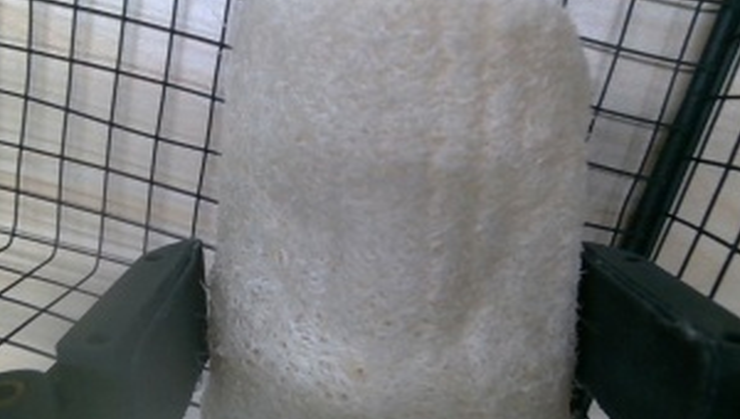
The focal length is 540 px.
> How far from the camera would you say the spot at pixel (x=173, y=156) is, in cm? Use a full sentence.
From the lens, the spot at pixel (x=173, y=156) is about 14.1 centimeters away.
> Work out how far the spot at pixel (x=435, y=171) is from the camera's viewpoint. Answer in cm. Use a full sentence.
The spot at pixel (x=435, y=171) has a depth from the camera of 6.9 centimeters.
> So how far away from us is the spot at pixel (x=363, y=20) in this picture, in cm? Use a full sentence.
The z-distance from the camera to the spot at pixel (x=363, y=20) is 6.7 centimeters.
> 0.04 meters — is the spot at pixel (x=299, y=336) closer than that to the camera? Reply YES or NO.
NO
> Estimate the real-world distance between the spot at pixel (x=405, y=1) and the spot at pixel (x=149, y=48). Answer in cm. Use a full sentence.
In the real scene, the spot at pixel (x=405, y=1) and the spot at pixel (x=149, y=48) are separated by 9.4 centimeters, point to point.
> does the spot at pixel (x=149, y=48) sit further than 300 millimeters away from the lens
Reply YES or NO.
NO
